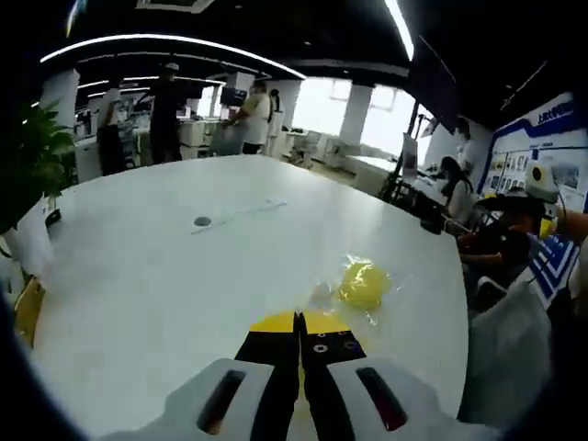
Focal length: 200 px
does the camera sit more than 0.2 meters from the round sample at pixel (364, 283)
Yes
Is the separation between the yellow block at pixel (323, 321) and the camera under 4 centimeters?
No
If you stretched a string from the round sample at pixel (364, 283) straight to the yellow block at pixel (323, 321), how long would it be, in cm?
I'd say 22.0 centimeters.
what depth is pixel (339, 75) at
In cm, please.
I'd estimate 418.8 centimeters.
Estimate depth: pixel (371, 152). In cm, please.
The camera is 440.4 centimeters from pixel (371, 152).
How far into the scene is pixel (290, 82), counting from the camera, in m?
Depth: 5.095 meters.
